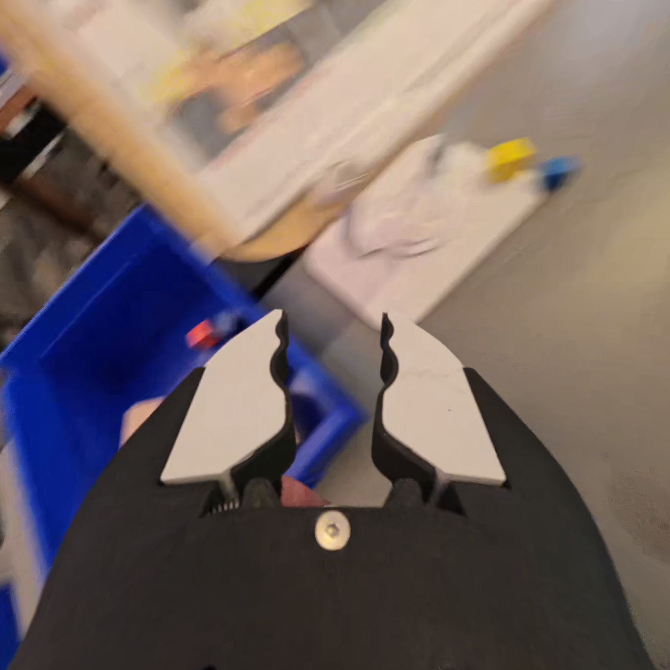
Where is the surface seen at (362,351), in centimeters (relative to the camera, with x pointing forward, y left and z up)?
(29.9, -2.9, -1.7)

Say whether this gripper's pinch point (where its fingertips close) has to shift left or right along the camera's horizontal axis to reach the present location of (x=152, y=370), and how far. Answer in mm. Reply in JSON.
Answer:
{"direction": "left", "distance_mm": 224}

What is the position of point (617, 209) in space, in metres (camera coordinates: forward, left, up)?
(0.265, -0.266, 0.118)

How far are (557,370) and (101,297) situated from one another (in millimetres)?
453

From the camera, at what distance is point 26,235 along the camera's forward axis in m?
2.332

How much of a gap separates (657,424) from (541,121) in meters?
0.327

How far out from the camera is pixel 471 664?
0.120 feet

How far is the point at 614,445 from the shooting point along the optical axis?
213 millimetres

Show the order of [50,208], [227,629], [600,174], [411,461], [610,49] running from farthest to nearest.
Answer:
[50,208]
[610,49]
[600,174]
[411,461]
[227,629]

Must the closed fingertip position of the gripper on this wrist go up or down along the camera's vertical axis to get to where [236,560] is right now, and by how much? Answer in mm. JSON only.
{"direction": "down", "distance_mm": 47}

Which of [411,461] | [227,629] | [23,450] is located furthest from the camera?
[23,450]

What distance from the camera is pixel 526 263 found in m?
0.275

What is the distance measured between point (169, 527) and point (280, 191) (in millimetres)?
153

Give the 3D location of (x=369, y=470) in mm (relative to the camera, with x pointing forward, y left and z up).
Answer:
(260, -32, -126)

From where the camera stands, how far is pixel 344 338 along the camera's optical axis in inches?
12.19

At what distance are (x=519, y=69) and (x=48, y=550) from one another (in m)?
0.657

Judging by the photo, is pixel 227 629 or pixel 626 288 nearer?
pixel 227 629

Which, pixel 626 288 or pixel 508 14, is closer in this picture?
pixel 508 14

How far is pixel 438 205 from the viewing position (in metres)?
0.318

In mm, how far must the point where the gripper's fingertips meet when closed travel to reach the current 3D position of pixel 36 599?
503

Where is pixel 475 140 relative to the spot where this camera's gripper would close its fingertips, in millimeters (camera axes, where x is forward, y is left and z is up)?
(195, -168, 223)

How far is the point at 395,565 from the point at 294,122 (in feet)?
0.602

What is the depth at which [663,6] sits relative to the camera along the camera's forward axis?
0.315 m

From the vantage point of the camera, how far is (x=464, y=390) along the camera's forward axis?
83 mm

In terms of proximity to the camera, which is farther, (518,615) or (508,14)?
(508,14)

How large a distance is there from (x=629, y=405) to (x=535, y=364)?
0.219 ft

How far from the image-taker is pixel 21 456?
226 millimetres
